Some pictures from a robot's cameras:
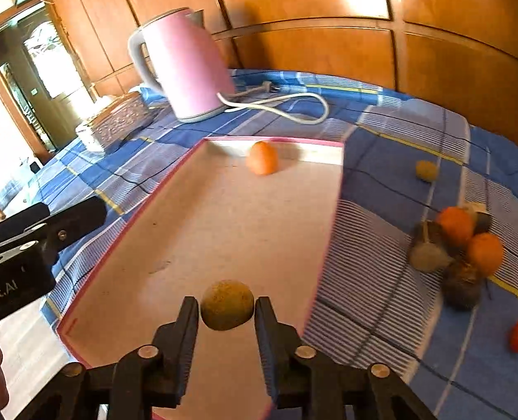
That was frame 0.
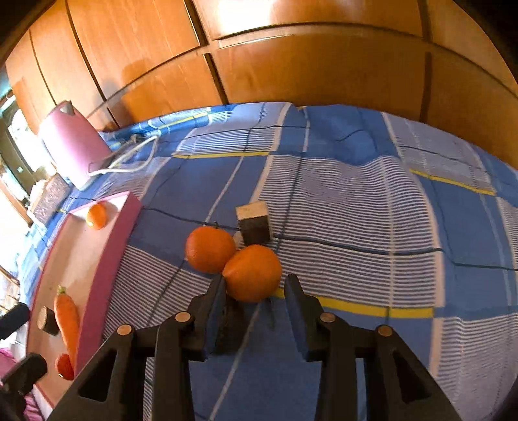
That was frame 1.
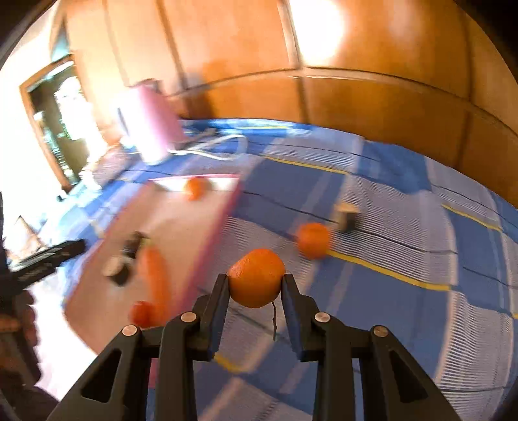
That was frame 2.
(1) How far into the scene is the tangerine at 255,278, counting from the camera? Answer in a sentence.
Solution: The distance between the lens and the tangerine at 255,278 is 11.3cm.
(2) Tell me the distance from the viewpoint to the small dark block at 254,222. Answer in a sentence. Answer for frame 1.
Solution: The image puts the small dark block at 254,222 at a depth of 14.8cm.
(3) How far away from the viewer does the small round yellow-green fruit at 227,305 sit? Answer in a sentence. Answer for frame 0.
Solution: The camera's distance to the small round yellow-green fruit at 227,305 comes out to 10.7cm.
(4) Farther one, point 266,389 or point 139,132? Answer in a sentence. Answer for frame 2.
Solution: From the camera's viewpoint, the farther of point 266,389 and point 139,132 is point 139,132.
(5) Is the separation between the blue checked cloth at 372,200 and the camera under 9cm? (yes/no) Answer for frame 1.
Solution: No
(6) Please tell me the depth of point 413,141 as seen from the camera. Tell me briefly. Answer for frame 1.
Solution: The z-distance from the camera to point 413,141 is 18.8cm.
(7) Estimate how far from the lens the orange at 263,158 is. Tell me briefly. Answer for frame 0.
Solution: From the lens, the orange at 263,158 is about 28.6cm away.
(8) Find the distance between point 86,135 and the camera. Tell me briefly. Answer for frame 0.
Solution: The range from the camera to point 86,135 is 49.8cm.
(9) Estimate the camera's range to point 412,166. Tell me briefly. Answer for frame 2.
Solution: The depth at point 412,166 is 26.5cm.
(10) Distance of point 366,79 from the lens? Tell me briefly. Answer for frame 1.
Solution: Along the camera's viewing axis, point 366,79 is 22.4cm out.
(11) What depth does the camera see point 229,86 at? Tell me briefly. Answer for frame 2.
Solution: From the lens, point 229,86 is about 45.1cm away.
